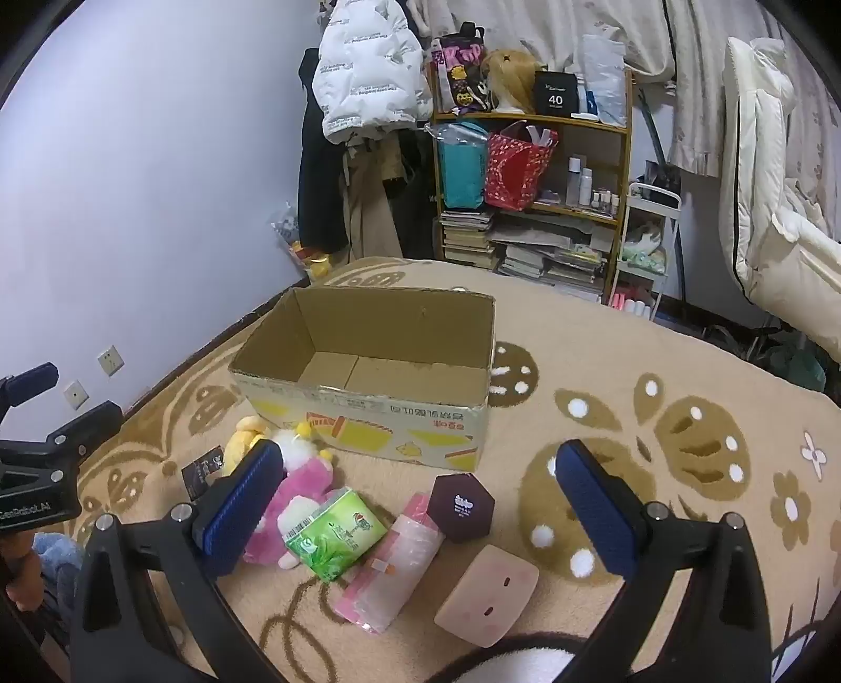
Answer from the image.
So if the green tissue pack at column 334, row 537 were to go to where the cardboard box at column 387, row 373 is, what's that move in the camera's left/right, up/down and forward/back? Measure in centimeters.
2.7 centimeters right, 12.1 centimeters up, 18.5 centimeters forward
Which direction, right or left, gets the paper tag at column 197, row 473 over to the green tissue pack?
right
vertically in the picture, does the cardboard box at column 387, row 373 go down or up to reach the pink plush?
down
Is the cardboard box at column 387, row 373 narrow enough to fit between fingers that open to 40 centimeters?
yep
